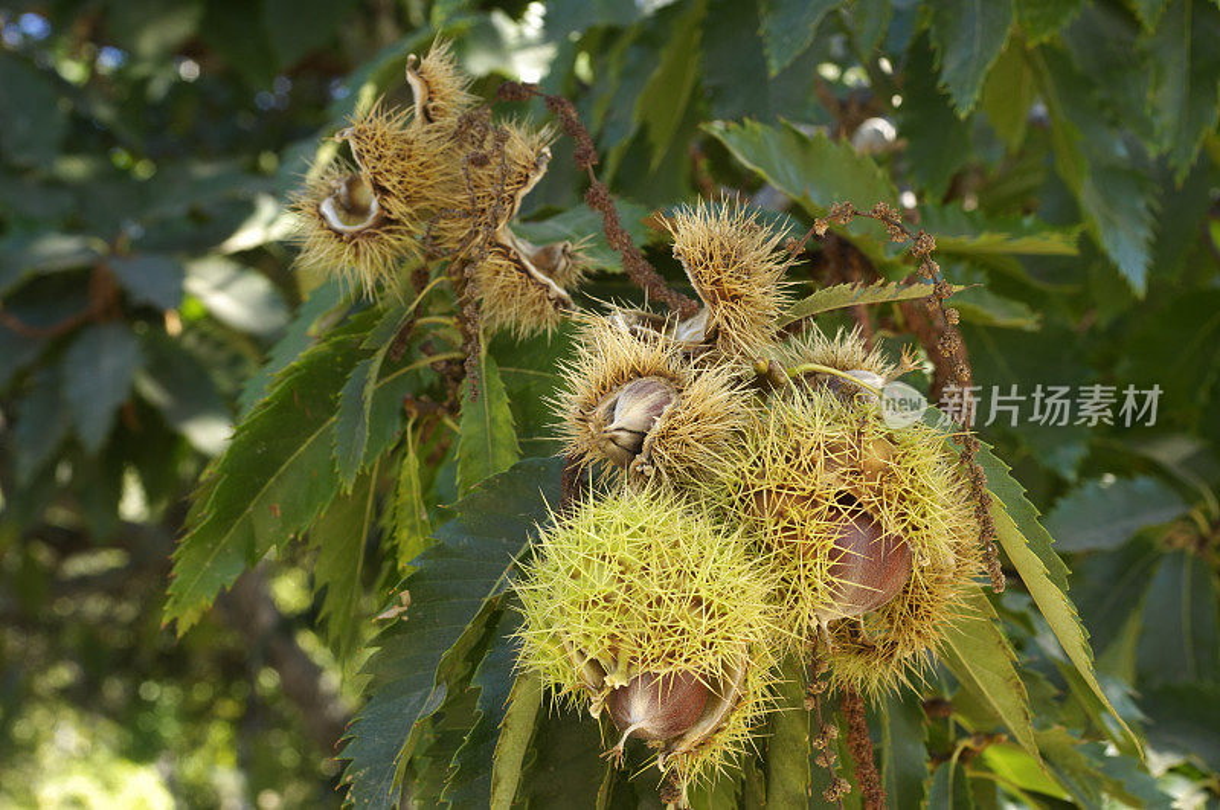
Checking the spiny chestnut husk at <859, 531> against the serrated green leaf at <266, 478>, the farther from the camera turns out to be the serrated green leaf.
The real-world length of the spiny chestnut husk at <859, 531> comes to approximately 7.0 cm.
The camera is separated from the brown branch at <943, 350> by 34.0 cm.
